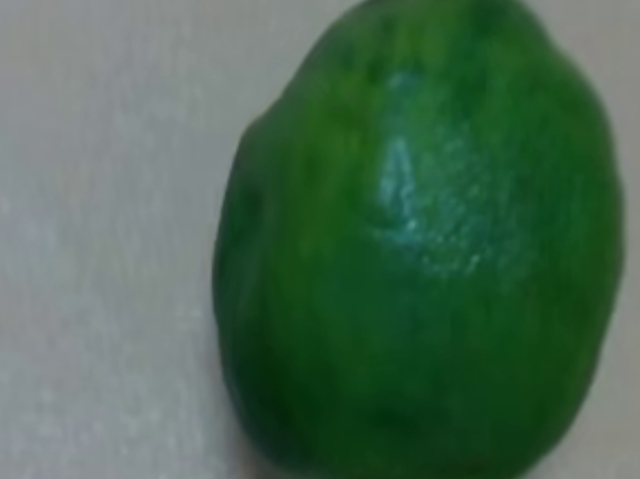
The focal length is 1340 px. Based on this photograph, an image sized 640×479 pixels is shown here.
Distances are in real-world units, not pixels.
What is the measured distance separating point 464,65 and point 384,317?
3.8cm

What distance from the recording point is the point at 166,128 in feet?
0.799

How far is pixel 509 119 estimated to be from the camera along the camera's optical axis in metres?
0.190

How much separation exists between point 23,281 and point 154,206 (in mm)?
28

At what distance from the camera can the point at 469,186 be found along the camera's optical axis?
0.185 metres

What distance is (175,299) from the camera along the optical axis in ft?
0.803

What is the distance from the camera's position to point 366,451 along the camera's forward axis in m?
0.190

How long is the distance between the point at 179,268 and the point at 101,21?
46mm

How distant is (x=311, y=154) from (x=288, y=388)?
0.034 meters

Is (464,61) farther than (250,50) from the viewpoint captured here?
No

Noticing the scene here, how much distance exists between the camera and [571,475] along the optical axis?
24.5 centimetres

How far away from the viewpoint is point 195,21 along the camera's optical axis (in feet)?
0.796

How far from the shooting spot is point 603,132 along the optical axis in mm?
204

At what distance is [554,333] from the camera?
0.626 ft

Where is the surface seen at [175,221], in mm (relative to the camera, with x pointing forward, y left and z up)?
(244, 26, 3)

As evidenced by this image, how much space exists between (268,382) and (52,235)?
69 mm

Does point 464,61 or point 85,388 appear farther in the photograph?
point 85,388

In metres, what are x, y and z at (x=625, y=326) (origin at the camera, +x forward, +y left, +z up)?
(0.244, -0.056, -0.016)

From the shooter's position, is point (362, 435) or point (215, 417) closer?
point (362, 435)

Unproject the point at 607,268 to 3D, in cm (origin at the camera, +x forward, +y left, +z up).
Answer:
(19.8, -4.3, -0.4)
